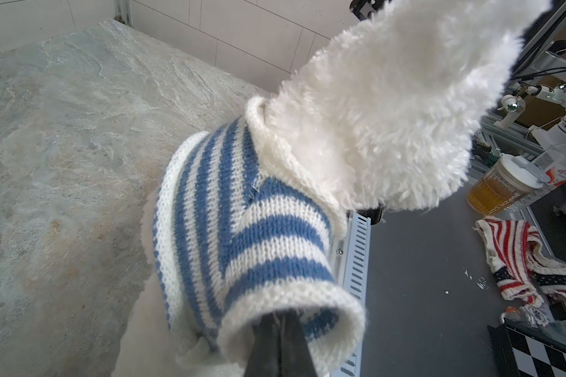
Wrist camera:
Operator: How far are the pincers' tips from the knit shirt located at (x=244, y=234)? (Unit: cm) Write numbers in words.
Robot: three centimetres
